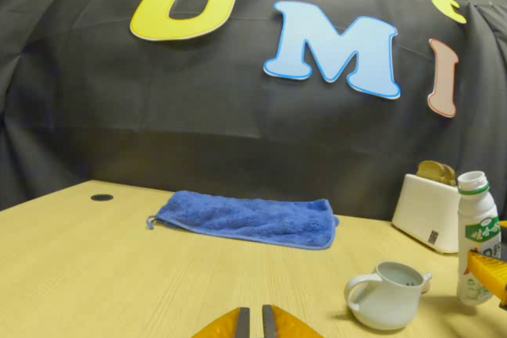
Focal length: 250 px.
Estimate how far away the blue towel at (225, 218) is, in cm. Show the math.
Real span ~ 37.2 cm
Opposite edges: (156, 214), (335, 225)
Span in pixels = sqrt((335 - 156)**2 + (225 - 214)**2) = 179 px
Distance from the camera = focal length * real span / span in pixels = 250 * 37.2 / 179 = 52.0 cm
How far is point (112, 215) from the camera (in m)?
0.459
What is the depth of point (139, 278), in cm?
27.9
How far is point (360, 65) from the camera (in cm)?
56.4
